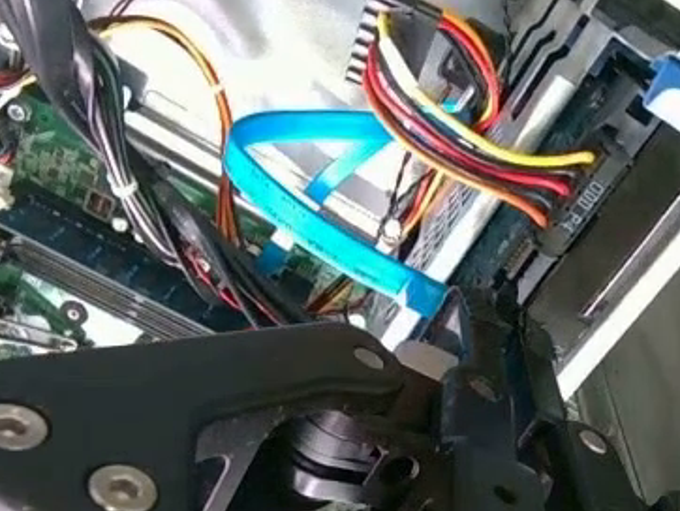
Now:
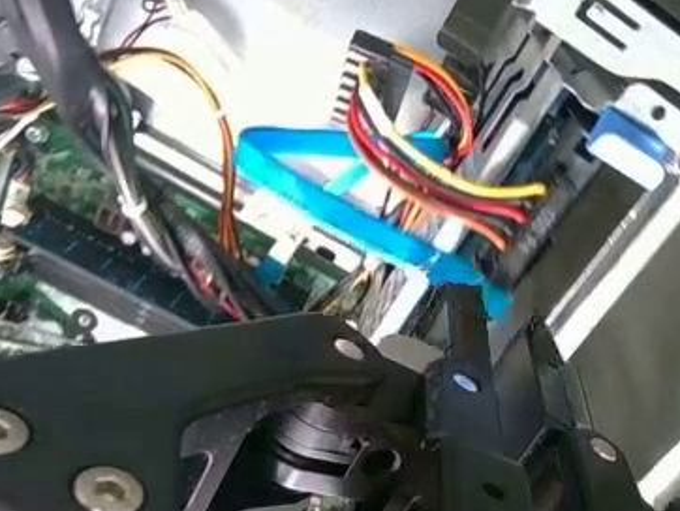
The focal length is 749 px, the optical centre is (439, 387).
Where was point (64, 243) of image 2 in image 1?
[50, 229]
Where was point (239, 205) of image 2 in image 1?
[238, 190]
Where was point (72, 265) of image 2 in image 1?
[59, 254]
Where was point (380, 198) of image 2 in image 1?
[390, 179]
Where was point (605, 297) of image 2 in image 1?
[656, 281]
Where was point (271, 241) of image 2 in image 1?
[272, 228]
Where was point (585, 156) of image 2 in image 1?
[639, 118]
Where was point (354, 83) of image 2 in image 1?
[372, 37]
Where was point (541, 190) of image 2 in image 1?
[588, 158]
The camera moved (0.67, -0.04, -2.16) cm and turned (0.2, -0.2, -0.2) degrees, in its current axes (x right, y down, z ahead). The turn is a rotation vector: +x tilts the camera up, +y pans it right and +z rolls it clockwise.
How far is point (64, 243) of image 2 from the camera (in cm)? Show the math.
Match in image 1: (50, 229)
Lens distortion: small
Without the rotation = (50, 229) rotated by (-0.2, 0.2, 0.2) degrees = (54, 231)
Parallax in y = 231 - 243 = -12 px
Pixels from centre = 231 - 387 = -156 px
Depth = (focal length * move down - pixels from centre * move ahead) / parallax = (749 * (-0.04) - (-156) * (-2.16)) / (-12) = (-29.96 - 336.96) / (-12) = -366.92 / (-12) = 30.6 cm
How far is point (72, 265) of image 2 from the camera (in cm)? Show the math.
Match in image 1: (59, 254)
Lens distortion: small
Without the rotation = (59, 254) rotated by (-0.2, 0.2, 0.2) degrees = (63, 256)
Parallax in x = 63 - 72 = -9 px, too small to triangulate
Depth by eye: about 30.3 cm
